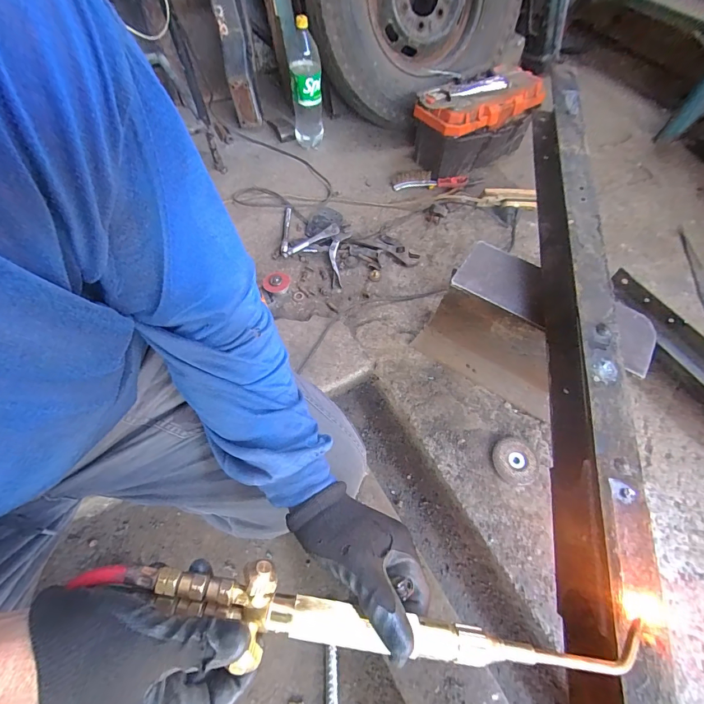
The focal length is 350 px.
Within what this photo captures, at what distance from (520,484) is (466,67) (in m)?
1.204

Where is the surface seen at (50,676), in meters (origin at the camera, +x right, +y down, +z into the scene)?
(-0.178, 0.192, 0.208)

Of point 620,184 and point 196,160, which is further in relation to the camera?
point 620,184

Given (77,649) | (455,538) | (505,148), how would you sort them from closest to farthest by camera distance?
(77,649), (455,538), (505,148)

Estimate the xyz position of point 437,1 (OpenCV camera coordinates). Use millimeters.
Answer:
(255, -1043, 1050)

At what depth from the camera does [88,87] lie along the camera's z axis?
0.167m

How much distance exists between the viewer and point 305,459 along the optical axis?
32.7 centimetres

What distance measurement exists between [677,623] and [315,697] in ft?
2.039

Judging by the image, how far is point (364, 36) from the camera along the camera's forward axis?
986mm

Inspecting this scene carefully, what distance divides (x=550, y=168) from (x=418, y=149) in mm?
587

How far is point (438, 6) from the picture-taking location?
3.477 ft

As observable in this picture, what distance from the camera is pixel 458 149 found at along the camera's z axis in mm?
1101

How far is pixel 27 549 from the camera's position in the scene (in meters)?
0.341

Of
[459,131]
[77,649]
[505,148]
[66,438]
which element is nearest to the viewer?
[77,649]

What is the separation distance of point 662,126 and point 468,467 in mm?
1605

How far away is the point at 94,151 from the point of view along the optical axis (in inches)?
7.20

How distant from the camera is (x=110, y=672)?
0.222 metres

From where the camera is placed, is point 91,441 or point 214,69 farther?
point 214,69

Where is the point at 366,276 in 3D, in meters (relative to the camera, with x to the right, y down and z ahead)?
(0.038, -0.200, 0.937)

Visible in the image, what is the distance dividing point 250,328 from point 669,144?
1731 mm

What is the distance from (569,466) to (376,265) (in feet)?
2.130

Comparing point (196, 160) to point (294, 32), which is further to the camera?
point (294, 32)

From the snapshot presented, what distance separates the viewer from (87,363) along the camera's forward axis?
0.878 feet
